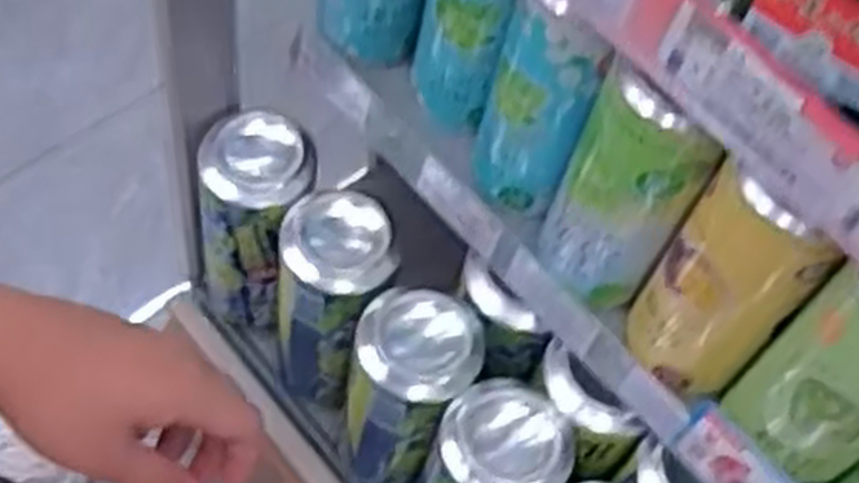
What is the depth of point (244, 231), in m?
0.659
